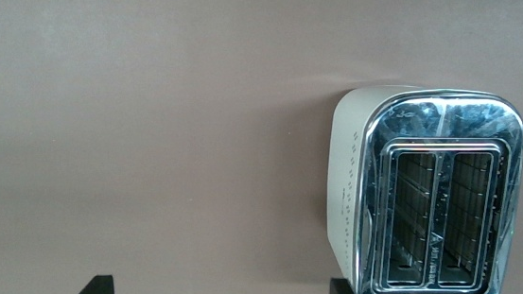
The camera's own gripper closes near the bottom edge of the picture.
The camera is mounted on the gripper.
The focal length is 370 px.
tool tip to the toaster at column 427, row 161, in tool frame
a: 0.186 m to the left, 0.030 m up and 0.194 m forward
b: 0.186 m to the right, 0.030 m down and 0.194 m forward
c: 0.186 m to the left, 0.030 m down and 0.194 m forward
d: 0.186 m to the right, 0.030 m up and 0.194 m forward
d
